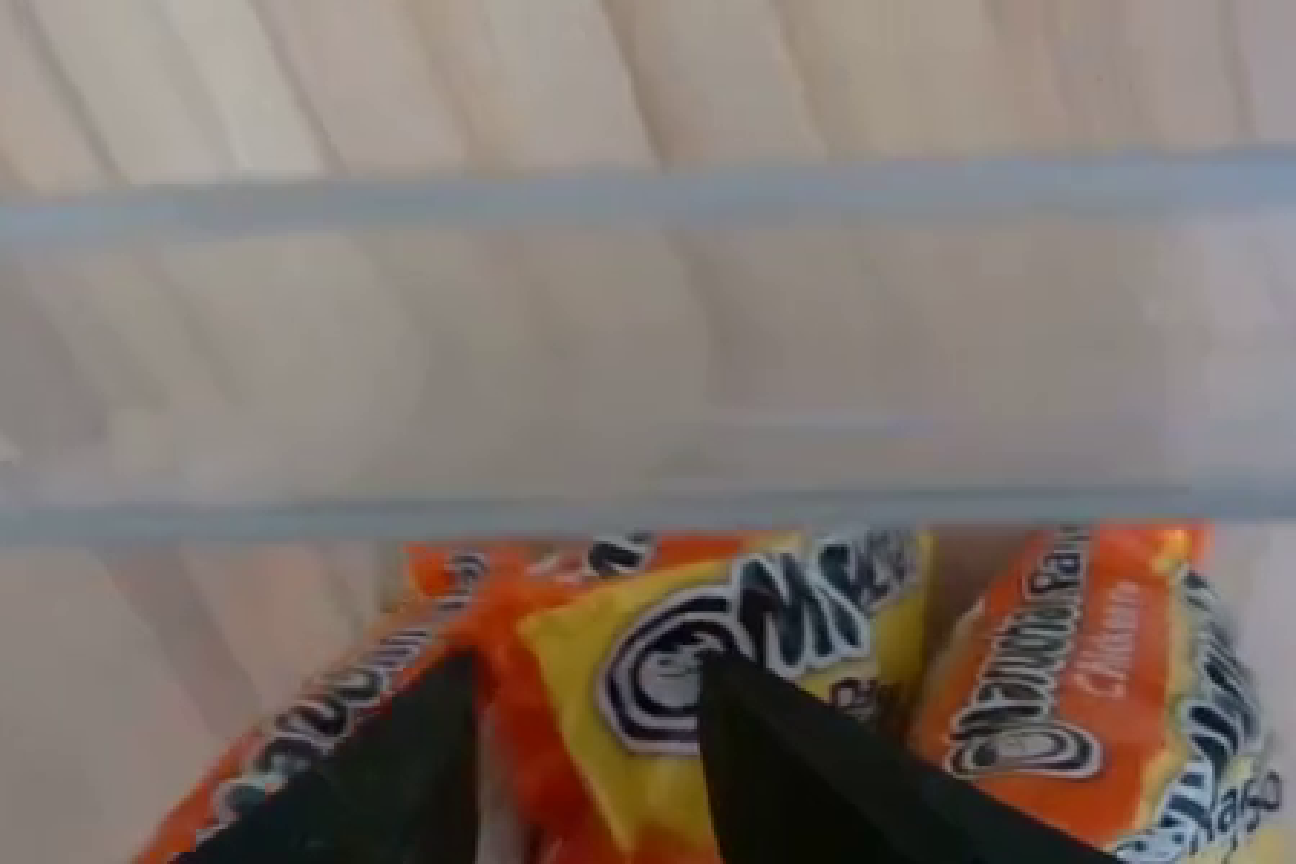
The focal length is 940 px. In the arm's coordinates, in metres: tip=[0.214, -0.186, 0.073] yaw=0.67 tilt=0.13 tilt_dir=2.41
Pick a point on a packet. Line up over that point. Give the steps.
Packet: pixel (1090, 707)
Going straight down, the gripper lands at: (598, 667)
Gap right in the picture ≈ 0.069 m
Gap up in the picture ≈ -0.011 m
Picture right, in the arm's axes = (cos(yaw), sin(yaw)) = (cos(0.67), sin(0.67)) = (0.784, 0.621)
Picture up, in the arm's axes = (-sin(yaw), cos(yaw)) = (-0.621, 0.784)
Move = gap right × picture right + gap up × picture up = 0.069 × (0.784, 0.621) + (-0.011) × (-0.621, 0.784) = (0.061, 0.034) m
Goal = tip + move = (0.214, -0.186) + (0.061, 0.034) = (0.275, -0.152) m
Distance to move = √(0.061² + 0.034²) = 0.070 m
Lined up before the move (within 0.02 m)? 0.070 ≥ 0.02, so no
